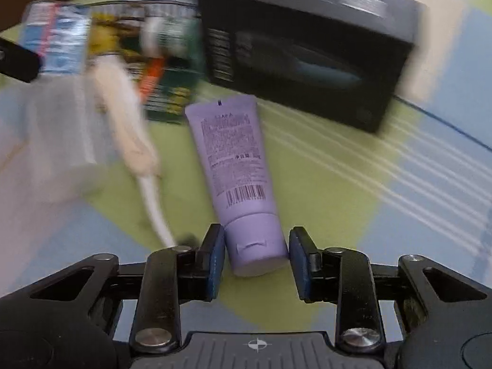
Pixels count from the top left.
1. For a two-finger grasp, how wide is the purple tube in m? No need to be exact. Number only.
0.03
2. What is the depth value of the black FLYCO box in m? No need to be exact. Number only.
0.18
